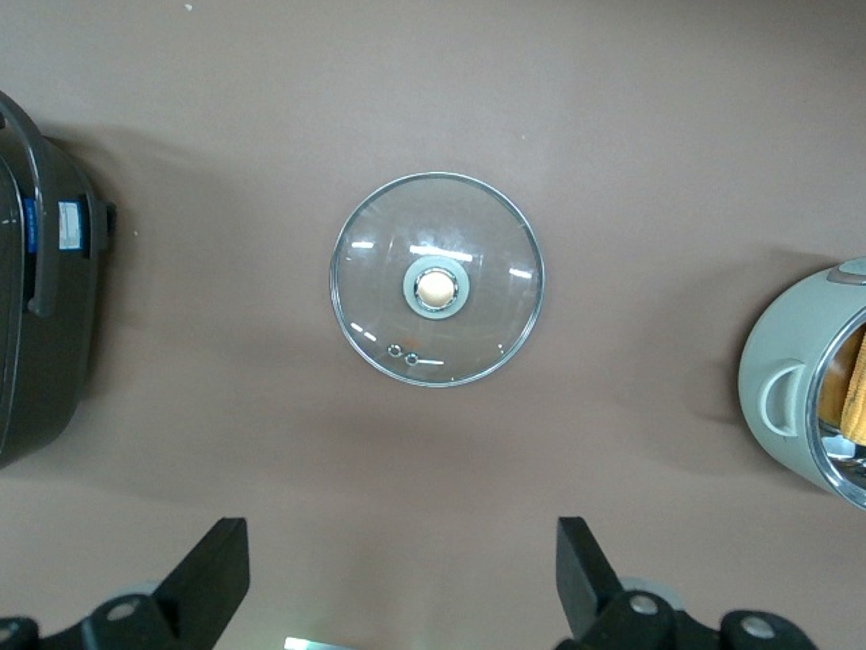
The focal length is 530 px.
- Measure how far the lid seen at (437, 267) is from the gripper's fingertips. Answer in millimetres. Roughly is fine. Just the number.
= 420
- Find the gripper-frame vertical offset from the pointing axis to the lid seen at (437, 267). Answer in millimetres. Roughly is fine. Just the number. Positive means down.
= -95
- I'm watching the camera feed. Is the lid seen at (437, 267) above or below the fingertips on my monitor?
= above
